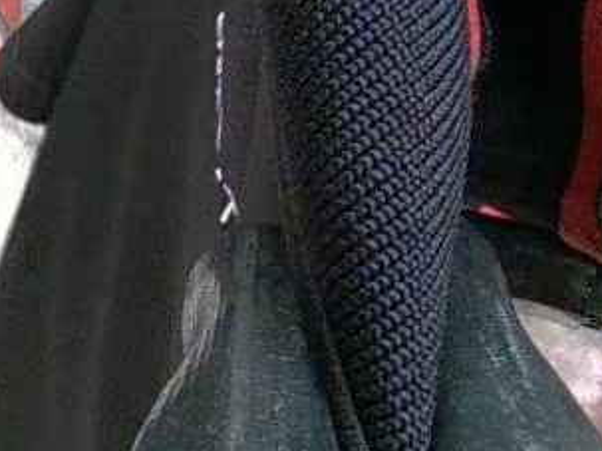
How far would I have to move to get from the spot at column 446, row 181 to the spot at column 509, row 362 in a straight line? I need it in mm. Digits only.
16
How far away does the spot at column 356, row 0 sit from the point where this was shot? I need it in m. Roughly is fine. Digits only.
0.06
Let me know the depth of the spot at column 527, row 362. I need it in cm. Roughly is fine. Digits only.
7
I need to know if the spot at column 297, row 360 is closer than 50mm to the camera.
No
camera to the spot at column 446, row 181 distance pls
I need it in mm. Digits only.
63
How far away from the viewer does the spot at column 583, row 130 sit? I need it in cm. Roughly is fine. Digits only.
11
